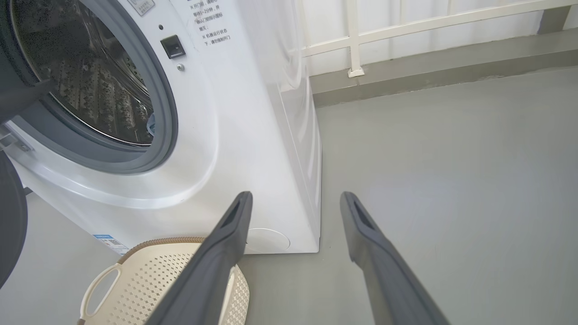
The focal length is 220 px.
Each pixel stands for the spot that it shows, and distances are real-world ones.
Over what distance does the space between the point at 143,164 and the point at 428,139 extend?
778 mm

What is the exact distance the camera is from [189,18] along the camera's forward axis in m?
0.213

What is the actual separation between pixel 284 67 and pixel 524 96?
937mm

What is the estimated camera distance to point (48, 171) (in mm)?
428

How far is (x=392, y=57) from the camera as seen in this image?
1.065m

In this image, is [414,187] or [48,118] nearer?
[48,118]

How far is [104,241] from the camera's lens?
581 millimetres

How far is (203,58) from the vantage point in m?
0.239

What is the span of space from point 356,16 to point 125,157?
96.3 cm

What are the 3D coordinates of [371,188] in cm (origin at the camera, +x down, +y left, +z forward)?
(6.7, -22.8, 61.6)

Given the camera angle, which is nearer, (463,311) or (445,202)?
(463,311)

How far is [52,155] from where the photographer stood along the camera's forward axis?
0.406m

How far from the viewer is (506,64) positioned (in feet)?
2.832

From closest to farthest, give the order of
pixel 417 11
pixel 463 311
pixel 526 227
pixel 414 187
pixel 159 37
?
pixel 159 37
pixel 463 311
pixel 526 227
pixel 414 187
pixel 417 11

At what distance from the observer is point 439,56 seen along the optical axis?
98.9 cm

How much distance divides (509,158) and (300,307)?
0.655m

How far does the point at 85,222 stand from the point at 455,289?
82.0cm

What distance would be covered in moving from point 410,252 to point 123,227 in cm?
65.0

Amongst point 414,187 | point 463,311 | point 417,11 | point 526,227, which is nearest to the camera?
point 463,311

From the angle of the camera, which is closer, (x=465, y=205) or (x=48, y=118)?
(x=48, y=118)

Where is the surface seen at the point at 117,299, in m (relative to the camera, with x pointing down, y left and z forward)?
(0.285, 0.362, 0.447)

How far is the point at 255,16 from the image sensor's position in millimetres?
236

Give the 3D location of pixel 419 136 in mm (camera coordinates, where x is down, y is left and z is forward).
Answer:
(-94, -431, 729)
